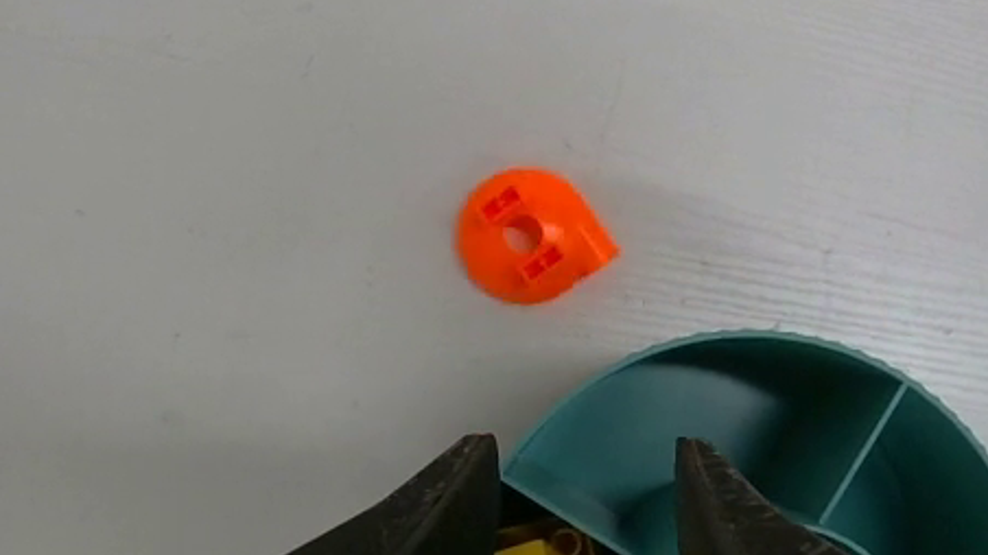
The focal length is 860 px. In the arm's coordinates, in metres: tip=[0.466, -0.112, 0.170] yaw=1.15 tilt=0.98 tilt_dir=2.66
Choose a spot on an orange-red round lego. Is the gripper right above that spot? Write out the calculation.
Orange-red round lego: pixel (532, 239)
Where the gripper would land: (560, 446)
Gap right in the image ≈ -0.010 m
Gap up in the image ≈ 0.070 m
Image right, in the arm's axes = (cos(yaw), sin(yaw)) = (cos(1.15), sin(1.15)) = (0.408, 0.913)
Image up, in the arm's axes = (-sin(yaw), cos(yaw)) = (-0.913, 0.408)
Move = gap right × image right + gap up × image up = -0.010 × (0.408, 0.913) + 0.070 × (-0.913, 0.408) = (-0.068, 0.019) m
Target = tip + move = (0.466, -0.112) + (-0.068, 0.019) = (0.398, -0.093) m
Distance to move = √((-0.068)² + 0.019²) = 0.071 m
Lined up (within 0.02 m)? 0.071 ≥ 0.02, so no
